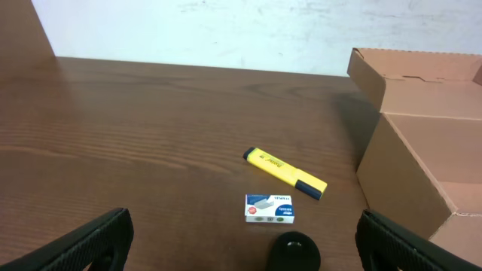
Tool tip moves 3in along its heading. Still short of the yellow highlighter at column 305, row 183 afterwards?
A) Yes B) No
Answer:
A
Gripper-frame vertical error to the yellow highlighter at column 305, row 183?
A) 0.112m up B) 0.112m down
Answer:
B
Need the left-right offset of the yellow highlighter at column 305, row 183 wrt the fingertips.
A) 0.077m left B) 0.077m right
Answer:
B
